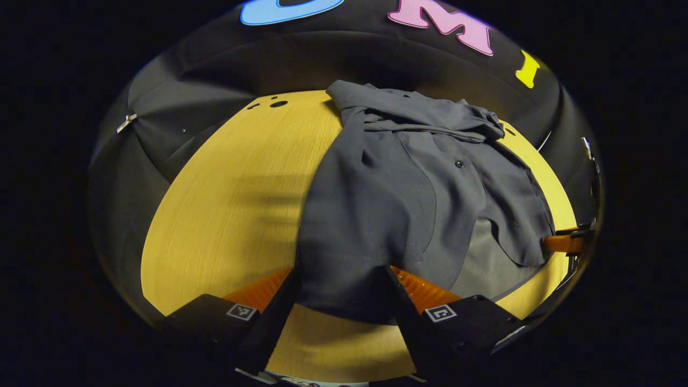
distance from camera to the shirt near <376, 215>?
18.1 cm

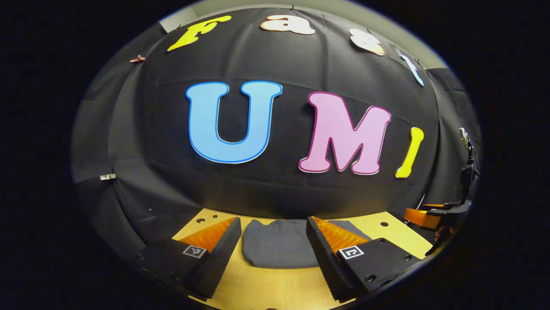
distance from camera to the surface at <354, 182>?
49.4 cm

